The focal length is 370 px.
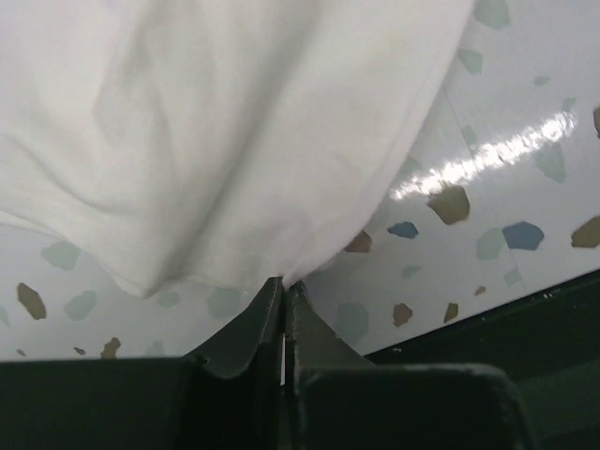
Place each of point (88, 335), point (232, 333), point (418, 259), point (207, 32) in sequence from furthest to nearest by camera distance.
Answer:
point (88, 335), point (418, 259), point (207, 32), point (232, 333)

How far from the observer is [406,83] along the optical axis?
13.2 centimetres

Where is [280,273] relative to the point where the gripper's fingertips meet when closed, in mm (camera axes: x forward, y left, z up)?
(8, 3, 5)

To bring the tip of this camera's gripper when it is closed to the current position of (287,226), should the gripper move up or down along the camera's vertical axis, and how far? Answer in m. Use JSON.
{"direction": "up", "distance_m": 0.025}

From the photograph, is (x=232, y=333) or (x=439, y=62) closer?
(x=232, y=333)

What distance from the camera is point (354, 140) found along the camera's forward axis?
0.455 feet

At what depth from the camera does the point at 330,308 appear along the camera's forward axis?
161 mm

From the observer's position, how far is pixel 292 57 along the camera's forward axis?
129 mm

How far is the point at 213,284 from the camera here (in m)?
0.162

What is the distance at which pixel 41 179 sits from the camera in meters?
0.148

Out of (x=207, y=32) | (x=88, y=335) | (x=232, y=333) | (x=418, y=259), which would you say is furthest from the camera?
(x=88, y=335)

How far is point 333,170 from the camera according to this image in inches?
5.60

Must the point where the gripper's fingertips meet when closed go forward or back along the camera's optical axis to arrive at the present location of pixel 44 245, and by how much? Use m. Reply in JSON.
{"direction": "forward", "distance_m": 0.024}

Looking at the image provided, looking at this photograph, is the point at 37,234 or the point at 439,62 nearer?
the point at 439,62

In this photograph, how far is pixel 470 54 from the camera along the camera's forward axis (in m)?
0.131

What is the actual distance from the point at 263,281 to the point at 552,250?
0.387ft

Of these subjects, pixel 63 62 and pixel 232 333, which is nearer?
pixel 232 333

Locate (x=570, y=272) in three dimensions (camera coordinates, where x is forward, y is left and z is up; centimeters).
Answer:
(14.4, -10.6, -1.8)

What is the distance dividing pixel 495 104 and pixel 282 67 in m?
0.079

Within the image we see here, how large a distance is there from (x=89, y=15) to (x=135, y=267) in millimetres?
97

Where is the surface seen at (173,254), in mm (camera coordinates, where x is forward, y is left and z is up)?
(148, 54, -11)

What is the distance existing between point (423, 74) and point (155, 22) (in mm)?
95

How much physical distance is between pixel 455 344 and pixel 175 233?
4.93 inches

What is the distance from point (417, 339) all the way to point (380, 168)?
7.7 cm

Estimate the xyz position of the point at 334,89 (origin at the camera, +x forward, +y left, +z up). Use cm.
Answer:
(13.3, -1.0, 5.1)

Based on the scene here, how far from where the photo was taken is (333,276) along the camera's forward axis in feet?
0.516

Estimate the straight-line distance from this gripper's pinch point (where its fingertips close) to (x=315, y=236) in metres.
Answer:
0.024
